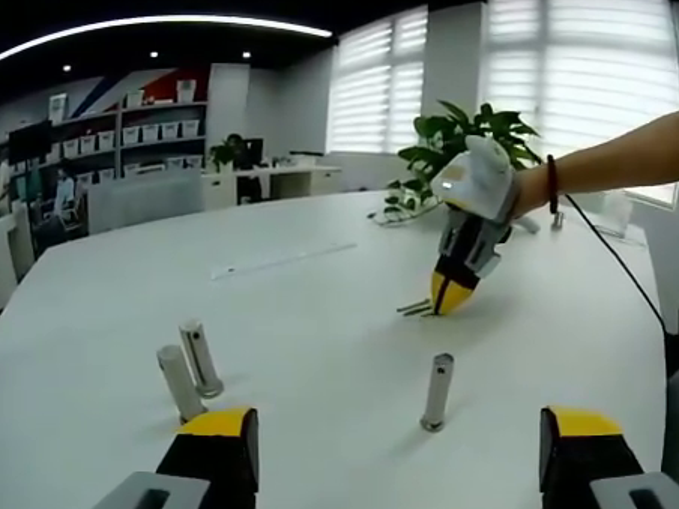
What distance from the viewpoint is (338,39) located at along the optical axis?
390.5 centimetres

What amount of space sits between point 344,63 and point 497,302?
14.527ft

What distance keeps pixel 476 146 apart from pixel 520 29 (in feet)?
9.266

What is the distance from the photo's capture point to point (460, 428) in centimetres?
19.7

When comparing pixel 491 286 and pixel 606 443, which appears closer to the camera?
pixel 606 443

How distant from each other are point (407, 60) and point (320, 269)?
3359mm

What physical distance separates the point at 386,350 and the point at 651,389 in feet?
0.960

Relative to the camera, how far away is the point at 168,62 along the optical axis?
410.6cm

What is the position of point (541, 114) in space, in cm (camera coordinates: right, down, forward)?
(152.7, -114.6, 195.7)

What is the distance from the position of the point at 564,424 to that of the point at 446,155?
32.72 inches

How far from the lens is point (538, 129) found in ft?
6.568

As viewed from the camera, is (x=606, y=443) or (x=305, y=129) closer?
(x=606, y=443)

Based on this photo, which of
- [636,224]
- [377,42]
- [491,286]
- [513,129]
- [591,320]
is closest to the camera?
[591,320]

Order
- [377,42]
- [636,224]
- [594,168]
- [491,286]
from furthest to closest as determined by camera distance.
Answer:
[377,42] → [636,224] → [491,286] → [594,168]

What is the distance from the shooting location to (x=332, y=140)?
4.247 m

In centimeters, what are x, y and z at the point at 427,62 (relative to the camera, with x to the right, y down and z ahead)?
(80.4, -198.2, 272.9)

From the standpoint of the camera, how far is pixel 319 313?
0.374 m

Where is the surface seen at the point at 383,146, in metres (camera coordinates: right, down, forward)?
(0.477, -1.245, 3.479)

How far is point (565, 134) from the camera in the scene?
1.827 m

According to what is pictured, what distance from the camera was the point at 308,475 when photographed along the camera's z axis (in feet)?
0.548

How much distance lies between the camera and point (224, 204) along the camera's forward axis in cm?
286.9

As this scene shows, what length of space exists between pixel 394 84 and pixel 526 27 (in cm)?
163.3

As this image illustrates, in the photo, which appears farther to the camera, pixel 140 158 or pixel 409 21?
pixel 140 158
